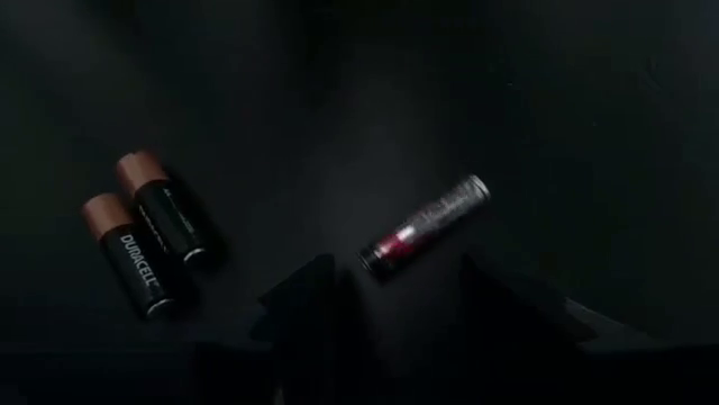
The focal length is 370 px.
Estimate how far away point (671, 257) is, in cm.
9.6
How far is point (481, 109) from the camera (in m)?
0.120
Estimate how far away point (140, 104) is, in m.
0.147
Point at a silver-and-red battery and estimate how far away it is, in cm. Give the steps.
Pixel: (427, 225)
Edges: (367, 269), (486, 187)
Span in pixels = sqrt((486 - 367)^2 + (269 - 187)^2) = 145 px
Physical span: about 4.4 cm
Depth = focal length * physical span / span in pixels = 370 * 4.4 / 145 = 11.2 cm
